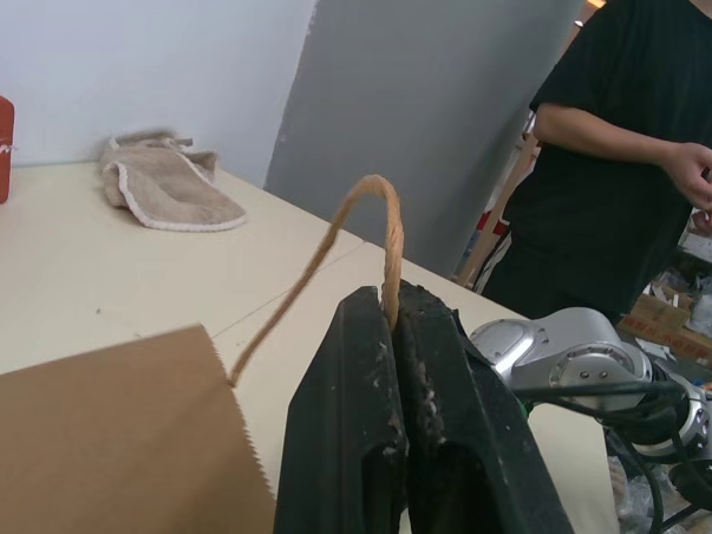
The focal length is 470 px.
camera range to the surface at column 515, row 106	100.1 cm
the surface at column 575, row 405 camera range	30.5 cm
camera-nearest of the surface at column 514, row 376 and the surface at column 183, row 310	the surface at column 514, row 376
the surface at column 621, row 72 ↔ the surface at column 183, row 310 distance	87.5 cm
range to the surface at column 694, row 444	31.1 cm
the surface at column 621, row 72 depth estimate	85.9 cm
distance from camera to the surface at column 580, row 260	93.4 cm
